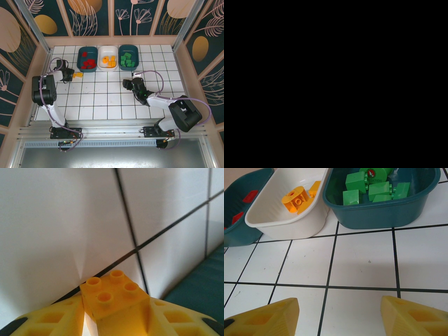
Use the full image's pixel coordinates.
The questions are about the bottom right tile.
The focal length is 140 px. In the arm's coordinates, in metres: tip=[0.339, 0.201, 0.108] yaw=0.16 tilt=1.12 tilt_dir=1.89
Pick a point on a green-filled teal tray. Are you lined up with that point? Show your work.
Green-filled teal tray: at (381, 211)
Spot straight below the gripper: (363, 326)
Error right in the picture ~ 0.051 m
Error up in the picture ~ 0.130 m
Picture right, in the arm's axes = (cos(yaw), sin(yaw)) = (cos(0.16), sin(0.16)) = (0.987, 0.159)
Picture up, in the arm's axes = (-sin(yaw), cos(yaw)) = (-0.159, 0.987)
Move = error right * picture right + error up * picture up = 0.051 * (0.987, 0.159) + 0.130 * (-0.159, 0.987) = (0.030, 0.136) m
New position = tip + move = (0.339, 0.201) + (0.030, 0.136) = (0.369, 0.337) m
Length of the move = sqrt(0.030**2 + 0.136**2) = 0.139 m
Lined up (within 0.02 m)? 0.139 >= 0.02, so no
